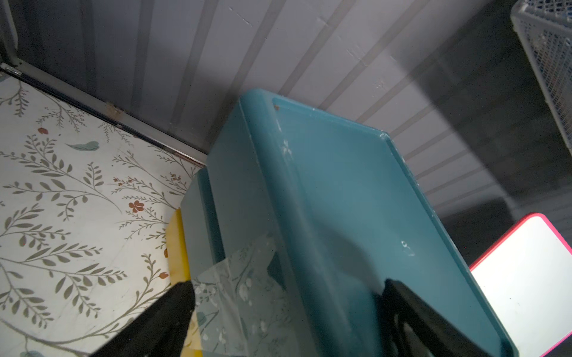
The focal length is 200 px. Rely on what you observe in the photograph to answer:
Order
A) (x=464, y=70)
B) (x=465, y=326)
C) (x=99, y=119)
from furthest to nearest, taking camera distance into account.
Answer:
1. (x=99, y=119)
2. (x=464, y=70)
3. (x=465, y=326)

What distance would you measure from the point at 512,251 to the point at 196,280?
508 millimetres

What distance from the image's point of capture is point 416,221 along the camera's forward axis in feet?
0.531

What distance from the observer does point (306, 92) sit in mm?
268

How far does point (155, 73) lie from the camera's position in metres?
0.263

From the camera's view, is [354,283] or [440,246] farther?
[440,246]

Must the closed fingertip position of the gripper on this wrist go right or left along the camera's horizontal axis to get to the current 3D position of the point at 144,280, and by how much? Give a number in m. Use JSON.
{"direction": "left", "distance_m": 0.152}

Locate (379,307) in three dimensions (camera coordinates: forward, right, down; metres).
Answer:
(0.084, 0.039, 0.051)

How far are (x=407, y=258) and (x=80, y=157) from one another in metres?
0.342

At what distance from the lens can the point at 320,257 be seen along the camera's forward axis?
0.252ft

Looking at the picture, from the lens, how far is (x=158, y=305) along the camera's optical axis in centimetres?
7.5

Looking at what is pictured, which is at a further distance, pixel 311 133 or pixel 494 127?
pixel 494 127

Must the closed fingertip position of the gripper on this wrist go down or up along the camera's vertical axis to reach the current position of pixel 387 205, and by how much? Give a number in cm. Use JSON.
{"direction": "up", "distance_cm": 3.2}

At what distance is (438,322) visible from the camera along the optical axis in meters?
0.066

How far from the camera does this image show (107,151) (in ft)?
0.831

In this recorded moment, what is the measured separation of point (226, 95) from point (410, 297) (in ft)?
0.930

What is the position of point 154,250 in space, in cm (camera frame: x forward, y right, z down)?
(23.4, -15.3, 8.0)

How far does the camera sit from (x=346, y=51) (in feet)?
0.754

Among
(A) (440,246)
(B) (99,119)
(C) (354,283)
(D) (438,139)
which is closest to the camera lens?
(C) (354,283)

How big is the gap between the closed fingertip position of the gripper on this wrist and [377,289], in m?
0.041

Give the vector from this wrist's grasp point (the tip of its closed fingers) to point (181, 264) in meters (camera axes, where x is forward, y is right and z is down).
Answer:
(0.099, -0.101, 0.028)

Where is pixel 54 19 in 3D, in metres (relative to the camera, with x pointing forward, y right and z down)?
(0.225, -0.261, -0.168)

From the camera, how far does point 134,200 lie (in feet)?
0.806

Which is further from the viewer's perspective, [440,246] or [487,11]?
[487,11]

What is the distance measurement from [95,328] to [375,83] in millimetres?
379

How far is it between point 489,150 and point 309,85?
0.299m

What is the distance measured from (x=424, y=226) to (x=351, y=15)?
0.204m
